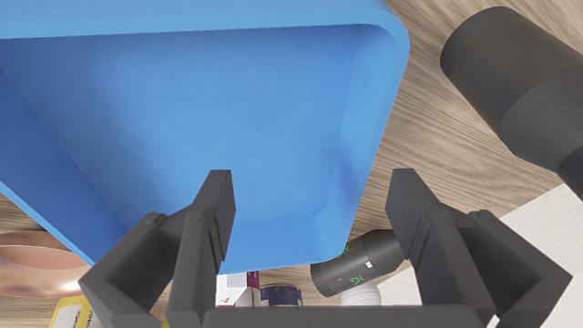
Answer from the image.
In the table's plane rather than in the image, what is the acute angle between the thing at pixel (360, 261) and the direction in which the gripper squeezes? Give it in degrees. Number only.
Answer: 41
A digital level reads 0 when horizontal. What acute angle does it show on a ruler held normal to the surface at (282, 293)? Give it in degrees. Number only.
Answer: 0
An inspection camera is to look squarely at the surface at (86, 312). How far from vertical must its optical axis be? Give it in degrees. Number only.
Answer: 90
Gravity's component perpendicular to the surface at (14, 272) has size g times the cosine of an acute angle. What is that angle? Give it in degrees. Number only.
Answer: 39
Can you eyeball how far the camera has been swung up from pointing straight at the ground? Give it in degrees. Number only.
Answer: 49
